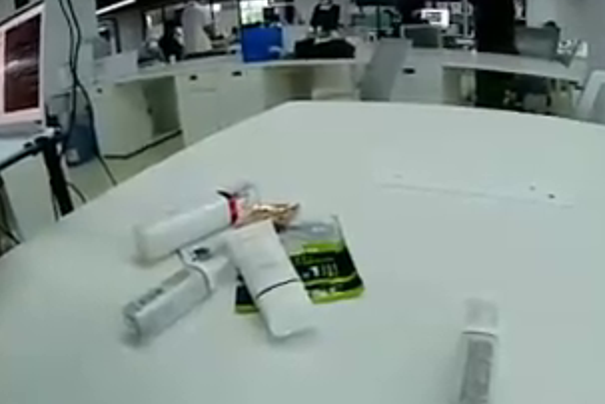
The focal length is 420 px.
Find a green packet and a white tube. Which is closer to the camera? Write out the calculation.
Green packet: at (316, 245), depth ≈ 45.7 cm
White tube: at (258, 253), depth ≈ 40.7 cm
Depths: 40.7 < 45.7
Closer to the camera: white tube
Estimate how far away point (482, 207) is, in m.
0.524
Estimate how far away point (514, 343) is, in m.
0.308
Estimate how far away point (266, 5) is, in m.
5.270
